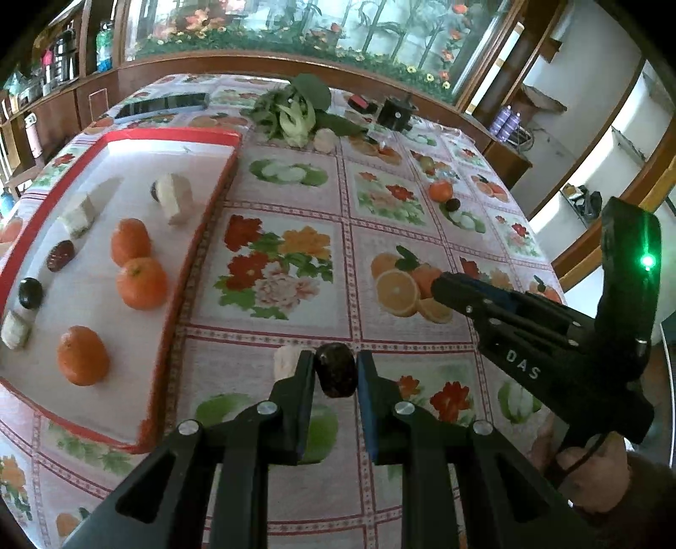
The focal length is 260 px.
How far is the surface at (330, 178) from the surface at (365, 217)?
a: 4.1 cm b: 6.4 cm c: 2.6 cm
b
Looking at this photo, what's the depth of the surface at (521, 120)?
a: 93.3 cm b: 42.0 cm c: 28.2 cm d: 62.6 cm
a
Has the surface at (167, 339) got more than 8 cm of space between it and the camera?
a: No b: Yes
b
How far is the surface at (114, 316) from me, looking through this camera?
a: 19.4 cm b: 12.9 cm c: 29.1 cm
b
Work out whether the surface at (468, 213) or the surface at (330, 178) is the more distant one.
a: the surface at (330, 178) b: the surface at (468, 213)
b
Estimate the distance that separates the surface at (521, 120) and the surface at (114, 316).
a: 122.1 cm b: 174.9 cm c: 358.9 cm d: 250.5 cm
b
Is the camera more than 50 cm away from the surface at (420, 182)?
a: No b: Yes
a
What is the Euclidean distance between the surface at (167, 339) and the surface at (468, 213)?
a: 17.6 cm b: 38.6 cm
b
